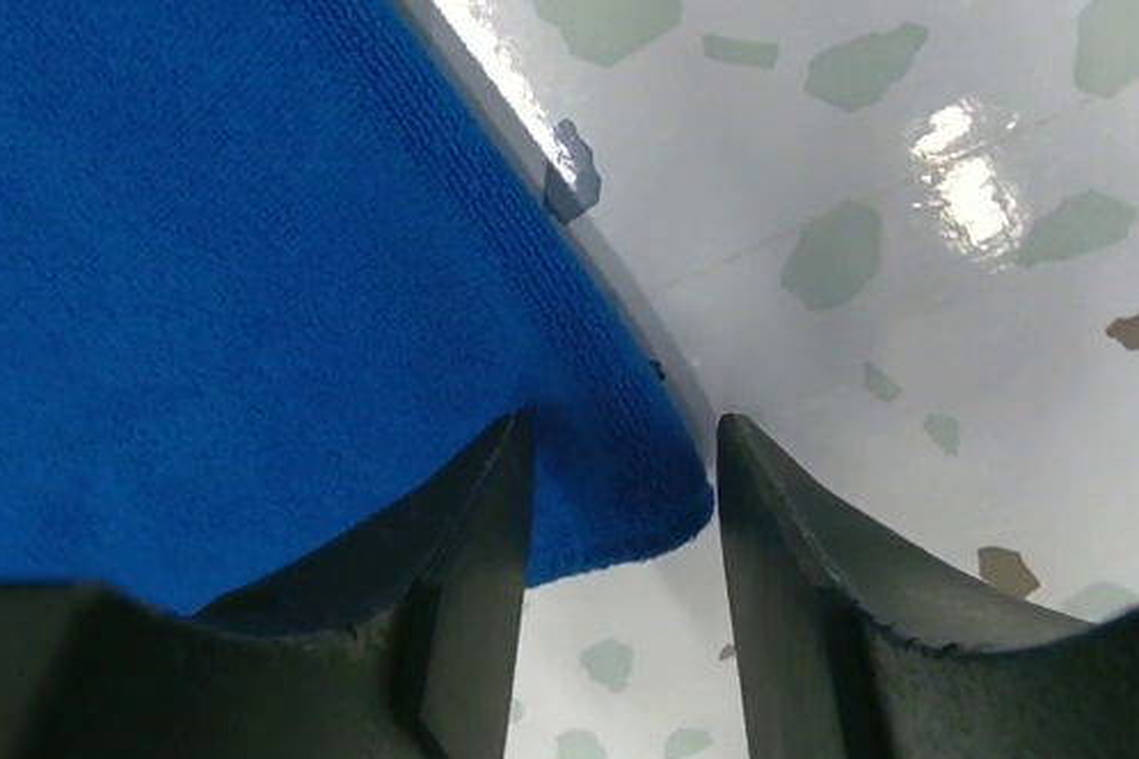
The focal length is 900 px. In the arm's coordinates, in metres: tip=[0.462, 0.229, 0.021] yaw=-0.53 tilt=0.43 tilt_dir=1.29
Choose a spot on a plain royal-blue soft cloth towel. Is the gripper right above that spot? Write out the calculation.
Plain royal-blue soft cloth towel: at (218, 270)
Where the gripper would land: (623, 431)
Gap right in the picture ≈ -0.068 m
Gap up in the picture ≈ 0.024 m
Picture right, in the arm's axes = (cos(yaw), sin(yaw)) = (cos(-0.53), sin(-0.53)) = (0.863, -0.506)
Picture up, in the arm's axes = (-sin(yaw), cos(yaw)) = (0.506, 0.863)
Move = gap right × picture right + gap up × picture up = -0.068 × (0.863, -0.506) + 0.024 × (0.506, 0.863) = (-0.047, 0.055) m
Target = tip + move = (0.462, 0.229) + (-0.047, 0.055) = (0.415, 0.284) m
Distance to move = √((-0.047)² + 0.055²) = 0.072 m
Lined up (within 0.02 m)? 0.072 ≥ 0.02, so no
